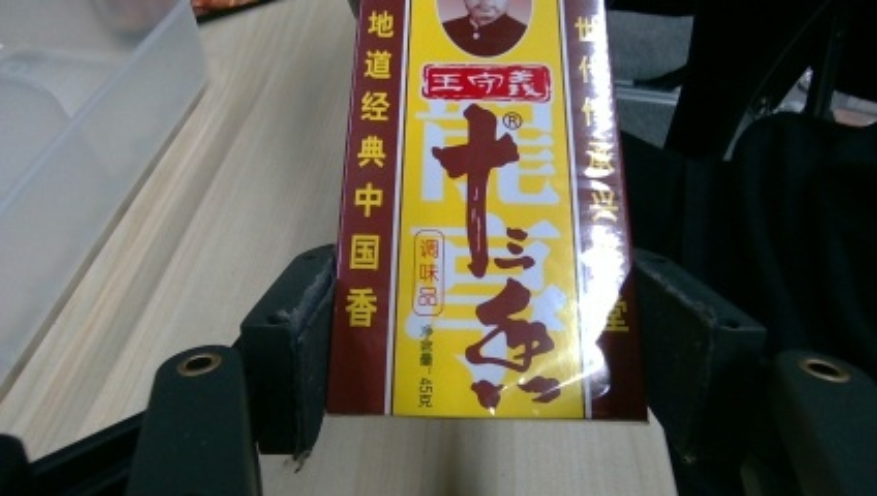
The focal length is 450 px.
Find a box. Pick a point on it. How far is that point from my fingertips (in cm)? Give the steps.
Where the fingertips would meet: pixel (476, 278), depth ≈ 11.4 cm
Box: pixel (485, 329), depth ≈ 7.6 cm
Ahead = object depth − fingertip depth = 7.6 − 11.4 = -3.8 cm
Right of the fingertips ≈ -0.2 cm
Down from the fingertips ≈ 0.6 cm
Distance = √(ahead² + right² + down²) = √((-3.8)² + (-0.2)² + 0.6²) = 3.9 cm
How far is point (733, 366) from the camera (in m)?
0.062
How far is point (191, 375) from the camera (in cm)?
5.9
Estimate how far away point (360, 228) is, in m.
0.082
